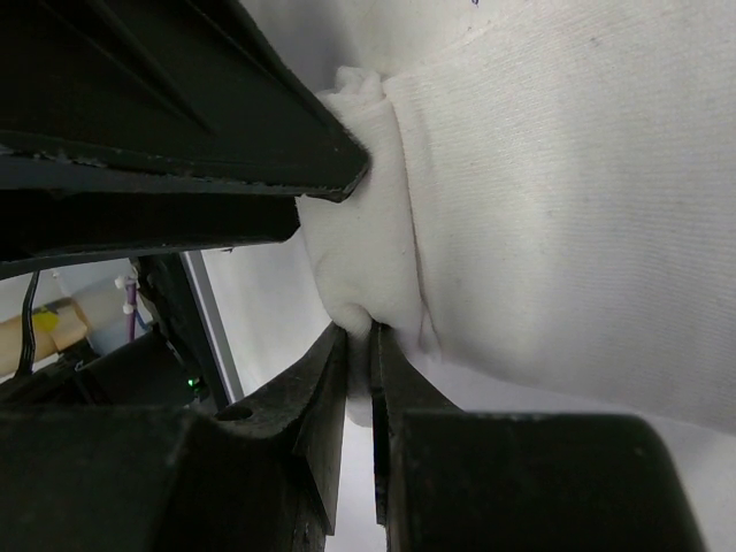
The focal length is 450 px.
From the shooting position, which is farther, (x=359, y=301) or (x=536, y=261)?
(x=359, y=301)

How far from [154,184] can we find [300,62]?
0.244ft

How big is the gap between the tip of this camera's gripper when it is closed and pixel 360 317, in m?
0.014

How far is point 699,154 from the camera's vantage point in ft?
0.263

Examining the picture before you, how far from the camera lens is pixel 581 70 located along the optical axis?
3.43 inches

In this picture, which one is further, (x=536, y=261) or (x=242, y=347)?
(x=242, y=347)

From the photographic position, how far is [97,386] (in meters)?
0.290

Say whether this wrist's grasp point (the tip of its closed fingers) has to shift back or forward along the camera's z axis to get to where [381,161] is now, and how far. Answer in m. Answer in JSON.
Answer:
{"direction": "back", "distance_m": 0.029}

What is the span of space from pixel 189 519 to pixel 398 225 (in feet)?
0.318

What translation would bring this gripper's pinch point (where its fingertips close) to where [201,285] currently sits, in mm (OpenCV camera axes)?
(-104, -11, 132)

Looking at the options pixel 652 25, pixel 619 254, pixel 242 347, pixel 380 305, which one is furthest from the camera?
pixel 242 347

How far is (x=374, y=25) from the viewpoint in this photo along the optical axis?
0.114m

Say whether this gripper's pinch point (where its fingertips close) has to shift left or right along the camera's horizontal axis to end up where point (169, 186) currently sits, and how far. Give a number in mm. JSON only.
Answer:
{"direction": "left", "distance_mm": 34}

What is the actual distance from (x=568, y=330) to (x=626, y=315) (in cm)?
1.5

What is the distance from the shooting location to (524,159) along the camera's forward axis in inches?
4.04

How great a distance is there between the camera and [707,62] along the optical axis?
0.243 ft

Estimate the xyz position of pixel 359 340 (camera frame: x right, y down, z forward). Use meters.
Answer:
(-0.006, 0.021, 0.139)

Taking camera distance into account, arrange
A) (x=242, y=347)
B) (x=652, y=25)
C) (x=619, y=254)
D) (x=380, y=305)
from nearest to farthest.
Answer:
(x=652, y=25), (x=619, y=254), (x=380, y=305), (x=242, y=347)

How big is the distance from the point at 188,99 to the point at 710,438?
13.2cm

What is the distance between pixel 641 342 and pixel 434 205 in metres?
0.061

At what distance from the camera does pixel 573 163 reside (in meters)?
0.096

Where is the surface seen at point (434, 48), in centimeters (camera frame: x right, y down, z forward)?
(1.3, -5.3, 10.6)

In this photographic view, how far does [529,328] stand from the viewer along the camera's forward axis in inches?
4.82

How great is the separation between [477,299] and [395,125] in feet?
0.176

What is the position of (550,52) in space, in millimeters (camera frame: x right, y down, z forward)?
(34, -44, 89)

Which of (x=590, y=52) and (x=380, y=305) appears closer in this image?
(x=590, y=52)

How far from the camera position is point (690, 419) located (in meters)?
0.103
